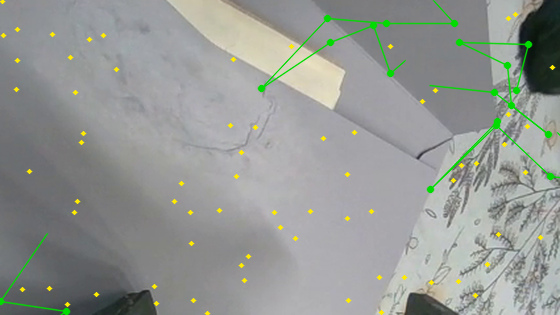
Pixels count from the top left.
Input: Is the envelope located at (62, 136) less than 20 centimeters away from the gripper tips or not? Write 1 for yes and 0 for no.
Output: 1
